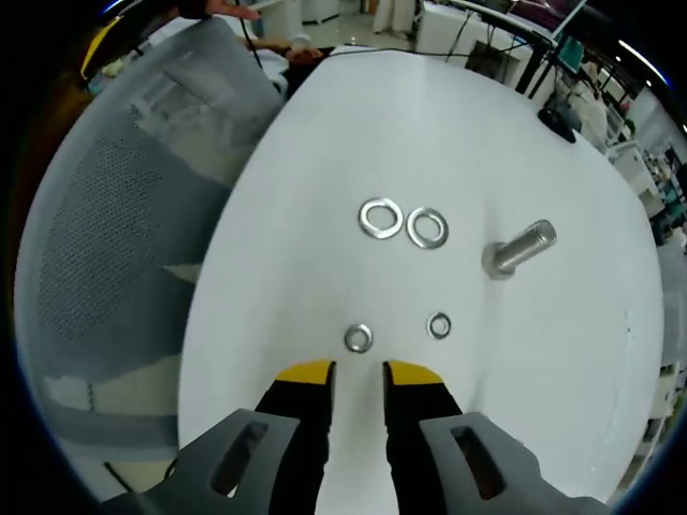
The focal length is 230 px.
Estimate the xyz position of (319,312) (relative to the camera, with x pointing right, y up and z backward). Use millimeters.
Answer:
(-22, -35, -152)

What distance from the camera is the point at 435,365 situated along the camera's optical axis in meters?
0.139

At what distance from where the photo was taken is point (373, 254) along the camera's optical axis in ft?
0.541

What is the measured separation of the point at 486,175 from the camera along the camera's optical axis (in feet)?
0.633

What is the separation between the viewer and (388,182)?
186 mm

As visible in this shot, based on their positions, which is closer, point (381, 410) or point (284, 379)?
point (284, 379)

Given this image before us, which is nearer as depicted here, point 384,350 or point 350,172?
point 384,350

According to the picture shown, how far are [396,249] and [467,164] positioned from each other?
0.128 metres

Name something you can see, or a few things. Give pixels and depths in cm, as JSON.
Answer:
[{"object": "counter", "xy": [322, 129], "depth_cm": 20.9}, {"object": "large bolt", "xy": [521, 249], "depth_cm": 12.3}]

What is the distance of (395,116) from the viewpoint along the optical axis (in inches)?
8.57

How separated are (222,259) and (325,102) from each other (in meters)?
0.215

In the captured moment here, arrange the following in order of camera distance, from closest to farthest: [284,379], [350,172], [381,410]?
[284,379] < [381,410] < [350,172]

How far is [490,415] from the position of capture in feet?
0.406

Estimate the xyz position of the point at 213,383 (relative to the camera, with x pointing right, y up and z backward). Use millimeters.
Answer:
(-106, -93, -132)

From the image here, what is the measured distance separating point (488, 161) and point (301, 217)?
0.207m

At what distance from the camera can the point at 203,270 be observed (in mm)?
161

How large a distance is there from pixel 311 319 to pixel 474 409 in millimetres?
143

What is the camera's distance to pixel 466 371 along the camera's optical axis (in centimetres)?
13.7
